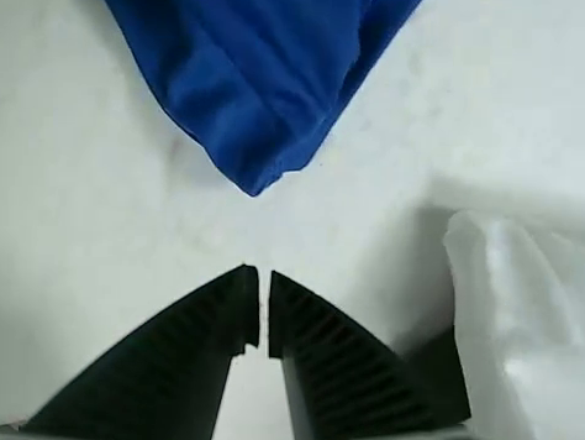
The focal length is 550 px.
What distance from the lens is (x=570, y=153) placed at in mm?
294

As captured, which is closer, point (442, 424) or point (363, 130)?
point (442, 424)

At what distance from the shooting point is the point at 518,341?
0.752 feet

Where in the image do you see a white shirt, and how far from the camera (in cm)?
(559, 331), 23.4 cm

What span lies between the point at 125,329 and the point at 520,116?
22.1 centimetres

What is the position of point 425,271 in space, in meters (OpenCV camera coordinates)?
(0.067, 0.026, 0.284)

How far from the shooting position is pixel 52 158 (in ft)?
0.789

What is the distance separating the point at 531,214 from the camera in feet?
0.962

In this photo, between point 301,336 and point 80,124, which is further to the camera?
point 80,124

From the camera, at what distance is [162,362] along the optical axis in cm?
10.1

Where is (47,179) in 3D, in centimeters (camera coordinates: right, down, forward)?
(-10.6, -1.7, 24.1)

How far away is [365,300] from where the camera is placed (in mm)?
279

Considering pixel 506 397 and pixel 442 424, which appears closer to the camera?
pixel 442 424

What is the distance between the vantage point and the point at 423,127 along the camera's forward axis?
275 millimetres

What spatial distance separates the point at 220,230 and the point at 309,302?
0.460 ft

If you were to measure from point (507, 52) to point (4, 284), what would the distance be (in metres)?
0.262

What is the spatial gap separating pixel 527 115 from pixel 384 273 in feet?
0.360

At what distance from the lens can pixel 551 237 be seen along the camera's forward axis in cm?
27.0
